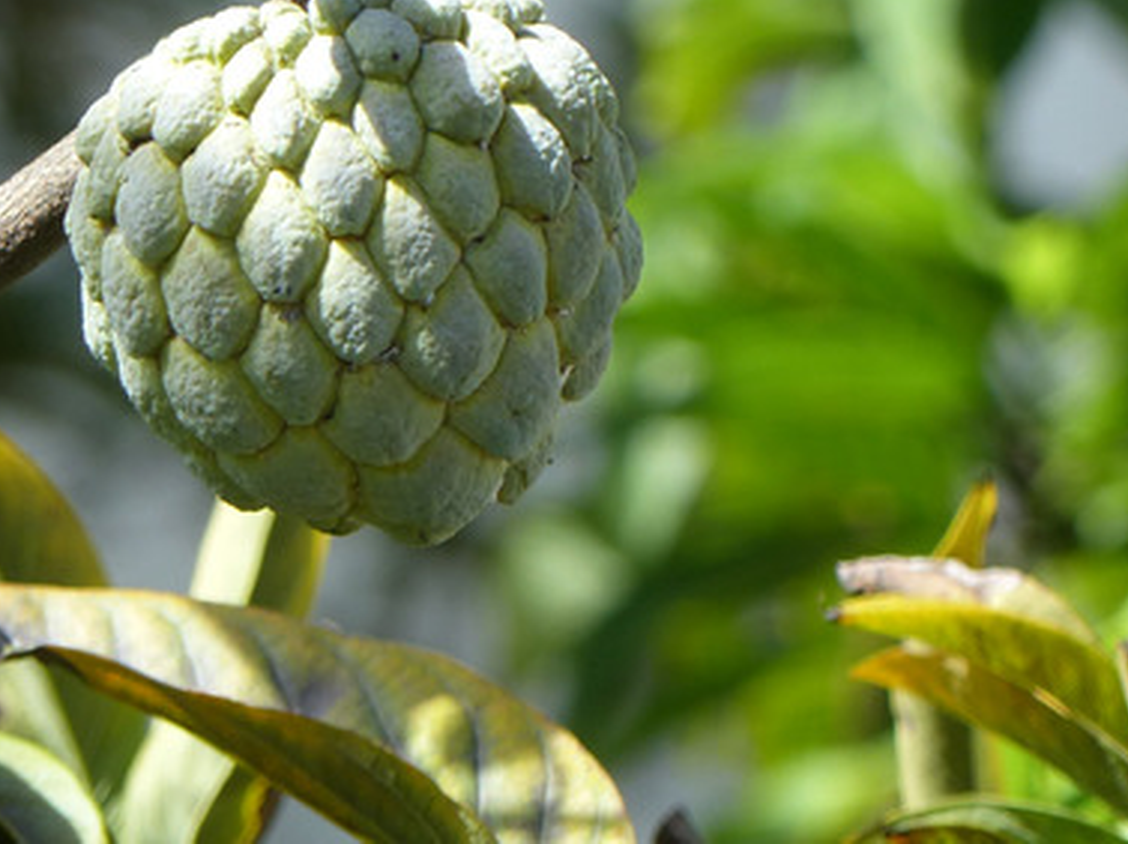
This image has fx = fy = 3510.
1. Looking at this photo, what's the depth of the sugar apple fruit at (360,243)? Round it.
~45 centimeters
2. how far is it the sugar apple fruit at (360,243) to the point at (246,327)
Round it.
~2 centimeters
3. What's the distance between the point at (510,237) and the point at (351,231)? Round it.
~2 centimeters
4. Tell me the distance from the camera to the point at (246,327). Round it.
~45 centimeters
